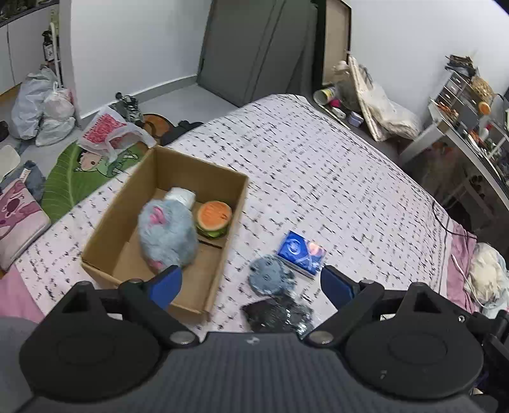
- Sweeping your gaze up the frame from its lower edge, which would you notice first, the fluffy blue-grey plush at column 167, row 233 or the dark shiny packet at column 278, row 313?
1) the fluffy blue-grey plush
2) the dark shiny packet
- 2)
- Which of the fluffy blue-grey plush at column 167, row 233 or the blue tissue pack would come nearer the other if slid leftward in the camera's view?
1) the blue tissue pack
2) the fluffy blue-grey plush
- 1)
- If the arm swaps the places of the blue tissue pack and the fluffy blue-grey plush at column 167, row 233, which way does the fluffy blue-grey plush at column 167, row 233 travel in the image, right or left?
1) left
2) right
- 2)
